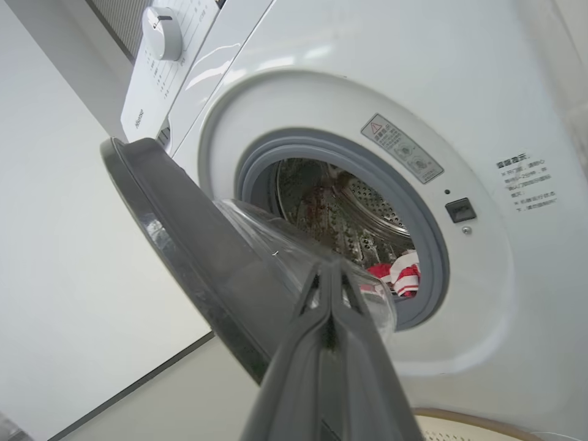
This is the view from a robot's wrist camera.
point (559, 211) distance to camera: 197 mm
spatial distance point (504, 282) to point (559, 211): 99 mm
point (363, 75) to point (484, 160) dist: 112 mm
